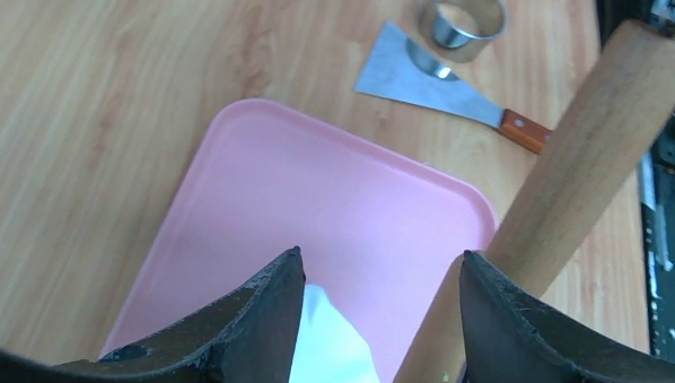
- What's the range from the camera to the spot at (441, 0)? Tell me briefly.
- The camera sees the spot at (441, 0) at a depth of 450mm.
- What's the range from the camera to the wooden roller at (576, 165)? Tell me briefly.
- The camera sees the wooden roller at (576, 165) at a depth of 122mm.
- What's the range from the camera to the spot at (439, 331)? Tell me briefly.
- The camera sees the spot at (439, 331) at a depth of 139mm.
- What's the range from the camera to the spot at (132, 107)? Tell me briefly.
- The camera sees the spot at (132, 107) at a depth of 338mm.
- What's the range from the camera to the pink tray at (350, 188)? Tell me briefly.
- The camera sees the pink tray at (350, 188) at a depth of 357mm.
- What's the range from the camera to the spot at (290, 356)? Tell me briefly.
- The camera sees the spot at (290, 356) at a depth of 128mm.
